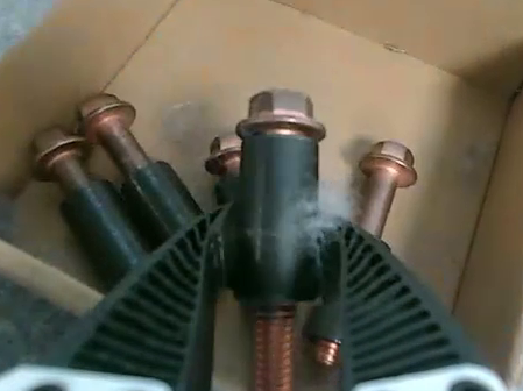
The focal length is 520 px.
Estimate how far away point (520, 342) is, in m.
0.121
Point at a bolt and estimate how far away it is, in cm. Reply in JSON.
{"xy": [106, 116], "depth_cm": 17.8}
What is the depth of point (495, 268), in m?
0.150
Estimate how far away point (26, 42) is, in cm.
15.5
